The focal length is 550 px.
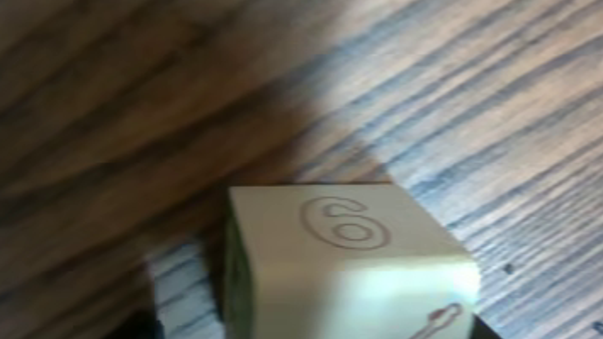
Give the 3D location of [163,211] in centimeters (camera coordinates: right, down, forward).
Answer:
(-2.3, 0.7, 9.3)

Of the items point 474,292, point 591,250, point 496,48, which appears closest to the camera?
point 474,292

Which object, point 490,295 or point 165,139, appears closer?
point 165,139

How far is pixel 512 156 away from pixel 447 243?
3.6 centimetres

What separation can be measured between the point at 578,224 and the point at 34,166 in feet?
0.338

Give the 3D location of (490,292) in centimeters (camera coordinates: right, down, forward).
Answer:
(3.9, 2.5, 11.5)

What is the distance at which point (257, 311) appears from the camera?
69 mm

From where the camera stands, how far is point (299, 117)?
0.302ft

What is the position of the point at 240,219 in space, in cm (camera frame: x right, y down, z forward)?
(-0.9, 0.7, 8.2)

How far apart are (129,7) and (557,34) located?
7.3 centimetres

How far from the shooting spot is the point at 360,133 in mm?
96

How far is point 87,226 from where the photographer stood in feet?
0.298

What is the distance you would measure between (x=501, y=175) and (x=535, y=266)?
0.024 m

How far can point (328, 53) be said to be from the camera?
8.9 cm

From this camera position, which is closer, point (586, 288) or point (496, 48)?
point (496, 48)

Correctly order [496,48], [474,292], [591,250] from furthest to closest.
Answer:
1. [591,250]
2. [496,48]
3. [474,292]

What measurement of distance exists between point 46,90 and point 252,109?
31mm

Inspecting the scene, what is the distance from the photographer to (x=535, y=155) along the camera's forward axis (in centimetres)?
10.5

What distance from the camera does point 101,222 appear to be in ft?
0.299

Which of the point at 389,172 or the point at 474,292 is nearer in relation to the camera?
the point at 474,292

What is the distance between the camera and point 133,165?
8.9 centimetres

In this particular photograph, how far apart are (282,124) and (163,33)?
0.95 inches

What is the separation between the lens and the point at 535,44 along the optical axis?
97mm
